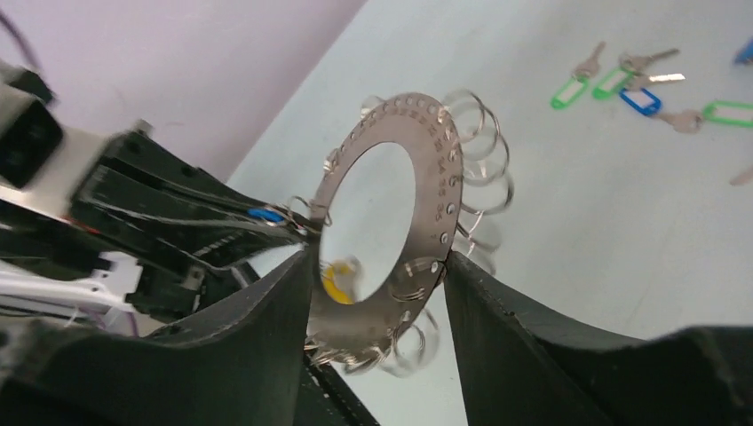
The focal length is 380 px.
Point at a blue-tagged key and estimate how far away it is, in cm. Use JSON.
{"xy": [641, 99], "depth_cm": 40.8}
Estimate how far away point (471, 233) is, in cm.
44.0
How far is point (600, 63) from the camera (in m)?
0.452
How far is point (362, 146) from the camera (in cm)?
21.4
